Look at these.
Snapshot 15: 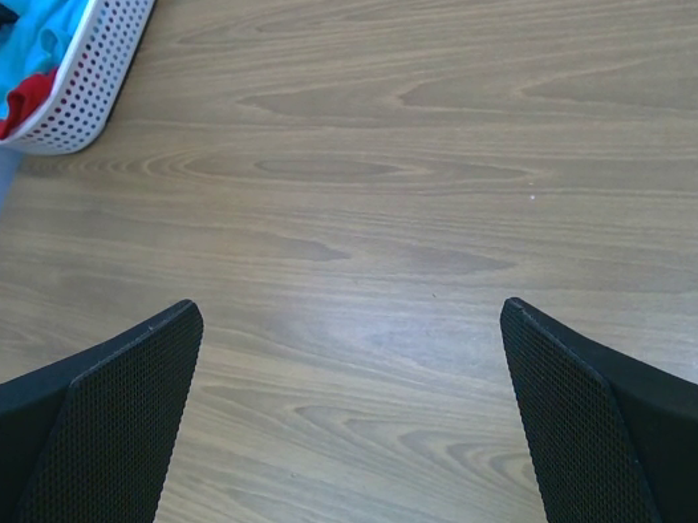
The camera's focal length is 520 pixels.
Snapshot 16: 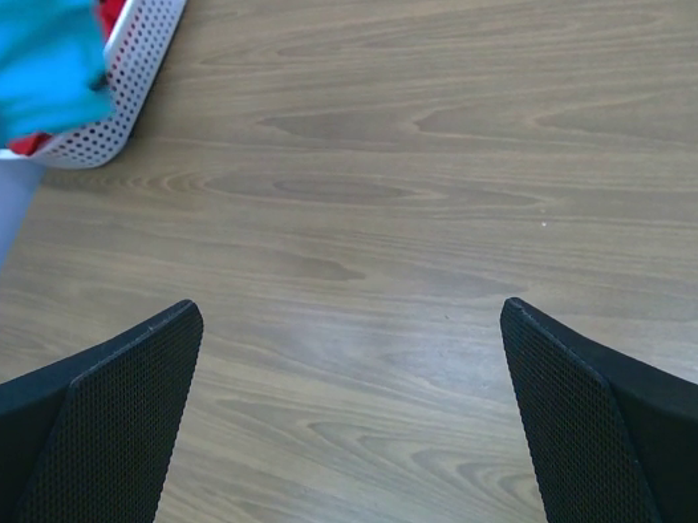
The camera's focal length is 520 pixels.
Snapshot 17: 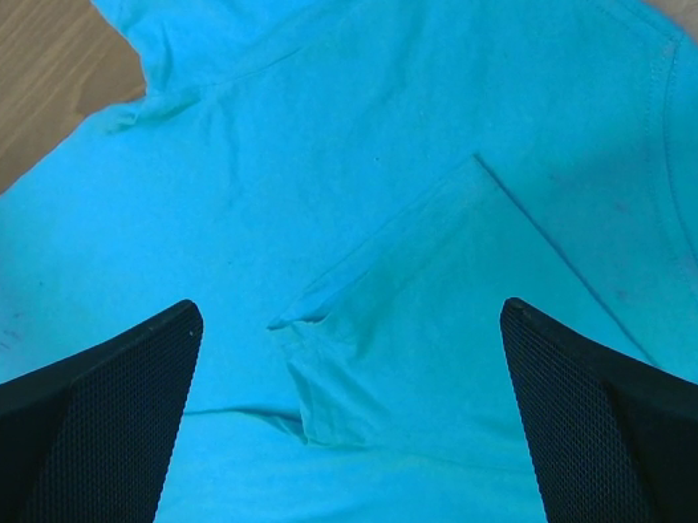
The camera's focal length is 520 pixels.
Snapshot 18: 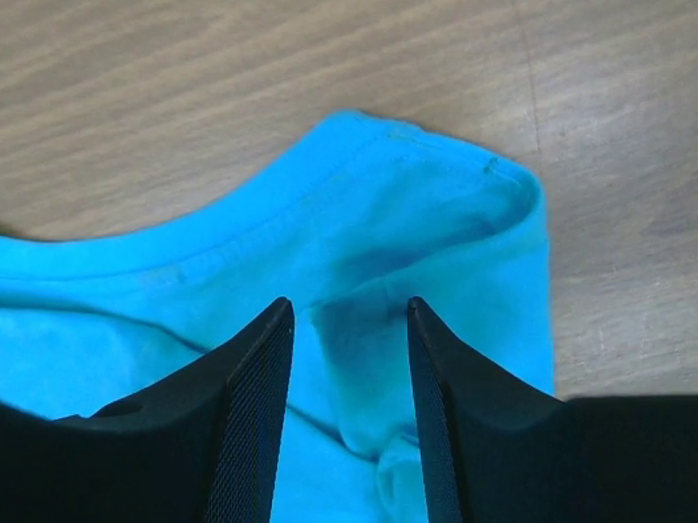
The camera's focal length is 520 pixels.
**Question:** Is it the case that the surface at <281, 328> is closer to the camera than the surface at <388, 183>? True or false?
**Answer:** true

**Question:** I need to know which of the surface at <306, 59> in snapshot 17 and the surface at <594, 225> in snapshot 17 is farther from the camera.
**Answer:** the surface at <306, 59> in snapshot 17

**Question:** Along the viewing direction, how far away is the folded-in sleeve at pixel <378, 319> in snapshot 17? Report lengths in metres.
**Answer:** roughly 0.287 m

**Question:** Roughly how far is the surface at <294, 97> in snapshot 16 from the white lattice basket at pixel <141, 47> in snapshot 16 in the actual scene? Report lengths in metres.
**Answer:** roughly 0.231 m

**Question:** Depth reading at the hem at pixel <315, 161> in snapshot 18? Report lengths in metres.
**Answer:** roughly 0.171 m

